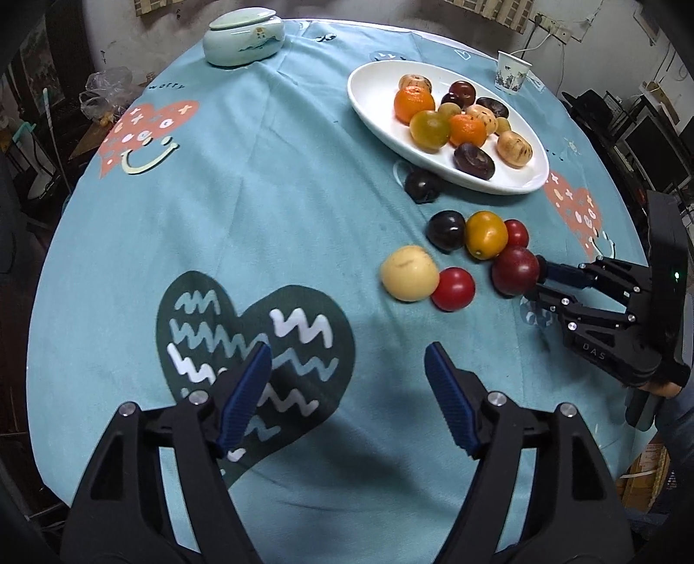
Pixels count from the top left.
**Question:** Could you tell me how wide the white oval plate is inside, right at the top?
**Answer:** 23.7 centimeters.

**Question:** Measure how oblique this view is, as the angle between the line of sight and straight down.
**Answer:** 22°.

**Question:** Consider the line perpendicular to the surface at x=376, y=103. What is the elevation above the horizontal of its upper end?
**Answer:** 72°.

